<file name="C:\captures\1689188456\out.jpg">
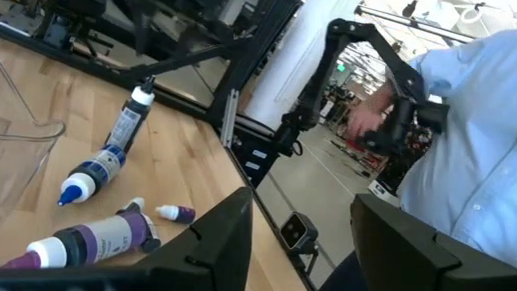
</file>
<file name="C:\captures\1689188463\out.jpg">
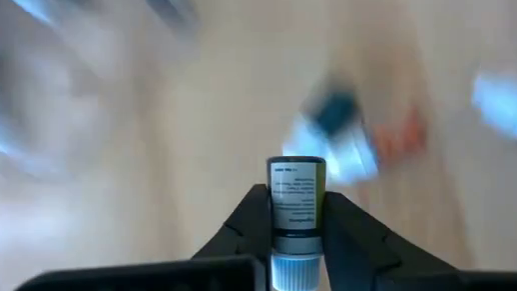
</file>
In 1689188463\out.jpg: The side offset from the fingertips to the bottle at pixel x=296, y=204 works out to 0.4 cm to the left.
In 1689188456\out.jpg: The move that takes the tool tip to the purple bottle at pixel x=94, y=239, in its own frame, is 16.2 cm to the left, 10.7 cm down and 12.7 cm forward.
